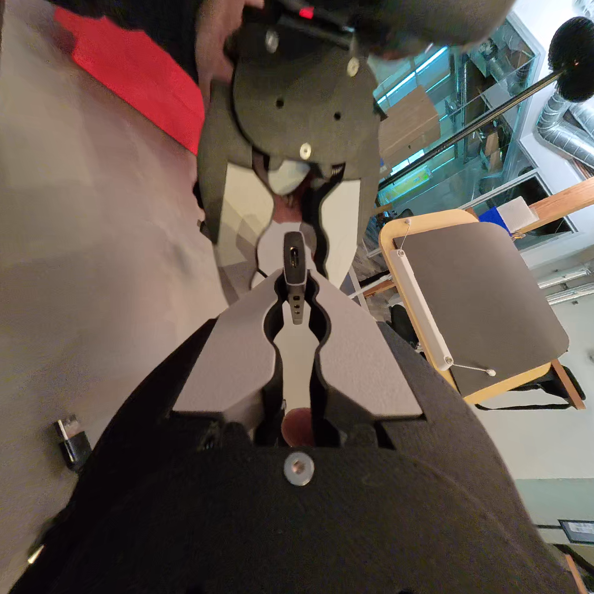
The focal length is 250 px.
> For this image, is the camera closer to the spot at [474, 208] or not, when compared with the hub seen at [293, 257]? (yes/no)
no
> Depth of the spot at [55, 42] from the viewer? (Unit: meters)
0.255 meters
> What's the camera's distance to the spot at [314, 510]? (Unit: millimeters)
44 millimeters
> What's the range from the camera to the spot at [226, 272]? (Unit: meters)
0.143 meters
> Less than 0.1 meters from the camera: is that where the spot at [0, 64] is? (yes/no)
no
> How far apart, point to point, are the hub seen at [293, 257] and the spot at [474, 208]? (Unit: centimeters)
517.1 centimeters
